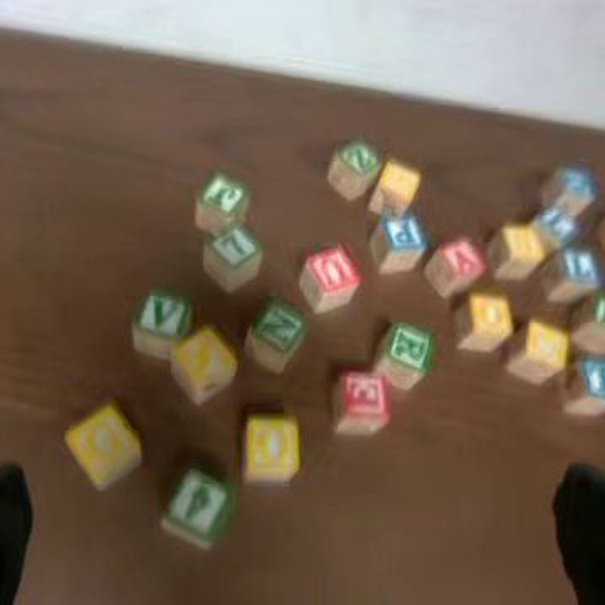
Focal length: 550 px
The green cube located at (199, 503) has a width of 32 mm.
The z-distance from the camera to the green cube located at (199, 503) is 296 mm.
